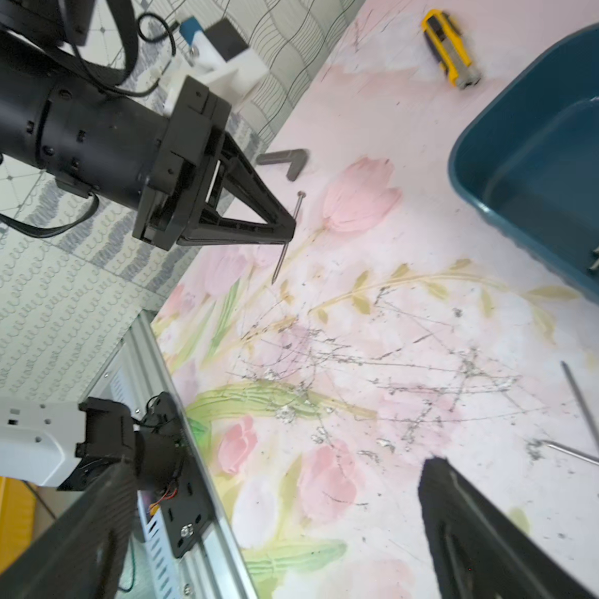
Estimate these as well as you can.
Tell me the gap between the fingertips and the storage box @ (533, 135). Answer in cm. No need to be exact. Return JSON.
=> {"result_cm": 37}
